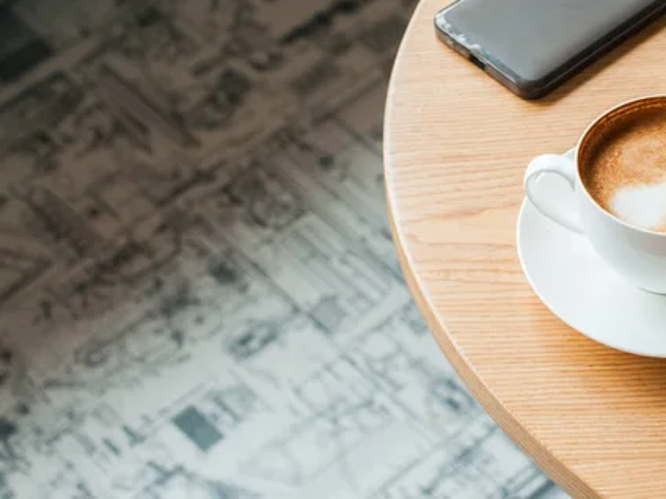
(1) What's the minimum gripper opening that fits around the cup handle @ (x=548, y=203)? Tell me briefly.
Solution: 0.024m wide.
